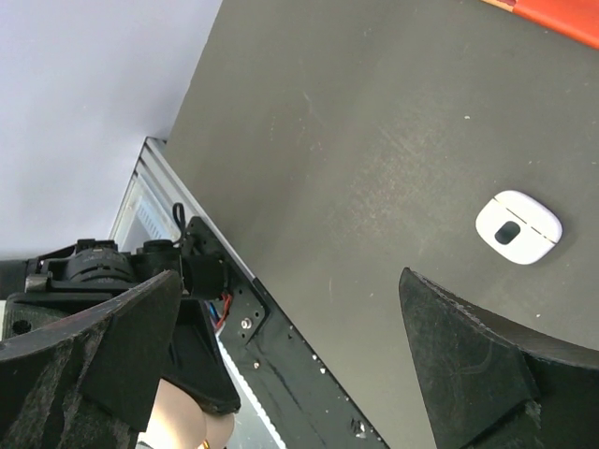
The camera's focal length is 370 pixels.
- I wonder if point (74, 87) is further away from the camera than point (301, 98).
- Yes
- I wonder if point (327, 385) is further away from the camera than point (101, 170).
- No
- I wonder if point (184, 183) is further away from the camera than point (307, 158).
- Yes
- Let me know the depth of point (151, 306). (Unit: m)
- 0.117 m
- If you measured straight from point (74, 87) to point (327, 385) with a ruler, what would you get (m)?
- 0.539 m
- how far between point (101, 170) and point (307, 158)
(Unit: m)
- 0.424 m
